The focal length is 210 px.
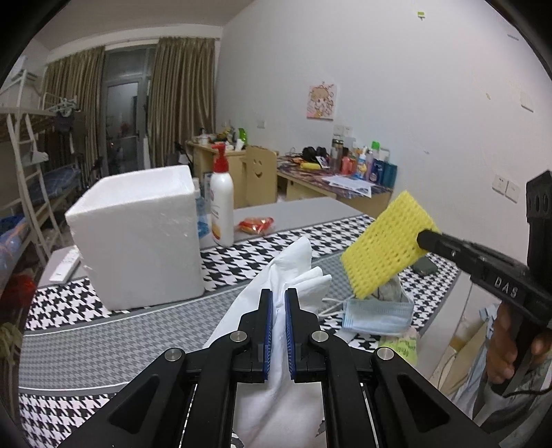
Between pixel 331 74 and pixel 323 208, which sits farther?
pixel 331 74

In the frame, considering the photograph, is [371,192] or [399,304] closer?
[399,304]

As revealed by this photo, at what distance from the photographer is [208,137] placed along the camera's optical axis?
2.54 m

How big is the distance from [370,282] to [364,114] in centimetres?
137.8

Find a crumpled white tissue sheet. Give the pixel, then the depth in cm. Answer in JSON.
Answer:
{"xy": [276, 272], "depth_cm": 14.5}

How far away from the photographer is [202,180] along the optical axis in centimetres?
246.9

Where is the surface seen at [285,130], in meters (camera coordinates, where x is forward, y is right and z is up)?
(1.848, 0.070, 1.046)

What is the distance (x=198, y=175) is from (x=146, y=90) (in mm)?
2030

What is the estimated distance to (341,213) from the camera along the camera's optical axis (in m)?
0.64

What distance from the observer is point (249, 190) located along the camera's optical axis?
142.2 cm

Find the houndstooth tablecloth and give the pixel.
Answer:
[104,345]

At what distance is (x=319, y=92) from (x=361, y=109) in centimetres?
43.6

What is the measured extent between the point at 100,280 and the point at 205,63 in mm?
4030

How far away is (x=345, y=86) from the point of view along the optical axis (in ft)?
3.86

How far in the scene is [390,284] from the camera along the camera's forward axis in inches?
10.66

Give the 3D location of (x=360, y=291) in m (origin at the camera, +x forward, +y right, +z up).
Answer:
(0.207, 0.086, -0.054)

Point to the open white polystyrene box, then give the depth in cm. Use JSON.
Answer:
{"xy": [138, 234], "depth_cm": 20.6}

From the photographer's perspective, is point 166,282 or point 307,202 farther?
point 307,202

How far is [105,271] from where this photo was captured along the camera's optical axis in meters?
0.20

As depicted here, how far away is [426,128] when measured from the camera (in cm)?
85.1
